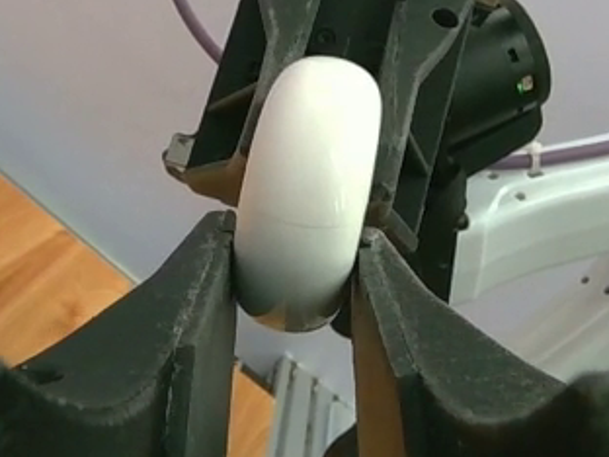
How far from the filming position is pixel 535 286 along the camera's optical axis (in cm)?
80.5

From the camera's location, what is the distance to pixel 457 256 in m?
0.360

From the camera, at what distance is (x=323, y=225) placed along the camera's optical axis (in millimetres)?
117

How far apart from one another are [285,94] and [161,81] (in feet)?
2.197

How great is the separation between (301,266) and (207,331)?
26 millimetres

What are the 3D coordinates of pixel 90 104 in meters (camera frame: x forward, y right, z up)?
(0.776, -0.221, 0.128)

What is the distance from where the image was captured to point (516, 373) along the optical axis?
8.0cm

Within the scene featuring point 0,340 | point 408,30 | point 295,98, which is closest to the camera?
point 295,98

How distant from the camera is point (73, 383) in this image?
0.242 feet

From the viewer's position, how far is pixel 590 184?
0.384 metres

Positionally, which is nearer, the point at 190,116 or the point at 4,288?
the point at 4,288

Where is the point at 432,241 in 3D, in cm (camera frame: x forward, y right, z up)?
(34.8, 5.8, -0.5)

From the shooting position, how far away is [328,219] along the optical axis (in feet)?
0.385

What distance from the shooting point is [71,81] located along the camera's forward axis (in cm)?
77.0

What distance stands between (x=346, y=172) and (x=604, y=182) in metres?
0.305

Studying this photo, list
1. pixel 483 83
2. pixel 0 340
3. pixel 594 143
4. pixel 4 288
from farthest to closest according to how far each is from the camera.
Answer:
pixel 4 288, pixel 0 340, pixel 594 143, pixel 483 83

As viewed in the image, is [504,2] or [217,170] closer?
[217,170]

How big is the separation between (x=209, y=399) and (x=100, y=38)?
0.721 meters

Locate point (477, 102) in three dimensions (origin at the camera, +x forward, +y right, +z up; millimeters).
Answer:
(310, 71, 52)

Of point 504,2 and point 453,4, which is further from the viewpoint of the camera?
point 504,2

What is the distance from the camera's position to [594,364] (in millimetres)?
471

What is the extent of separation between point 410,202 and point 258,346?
0.648m

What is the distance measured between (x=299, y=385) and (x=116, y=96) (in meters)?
0.355
